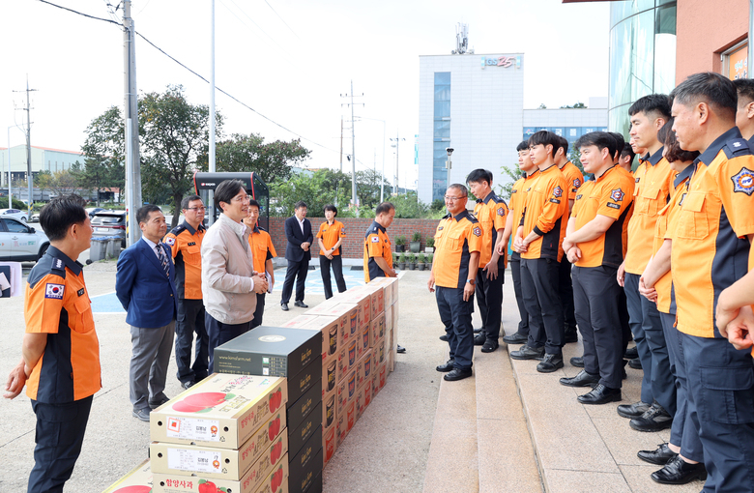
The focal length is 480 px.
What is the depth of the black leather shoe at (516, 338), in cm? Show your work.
Edges: (503, 337), (527, 337)
Physical size parallel to the image plane ≈ 27.8 cm
Size in the image = 527 − 503 = 24 px
Distance = focal length × physical size / size in the image = 480 × 27.8 / 24 = 556.0 cm
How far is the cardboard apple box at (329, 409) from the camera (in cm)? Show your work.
Edges: (330, 391), (329, 427)
Physical size parallel to the image plane ≈ 24.7 cm
Size in the image = √((330 − 329)² + (427 − 391)²) = 36 px
Distance = focal length × physical size / size in the image = 480 × 24.7 / 36 = 329.3 cm
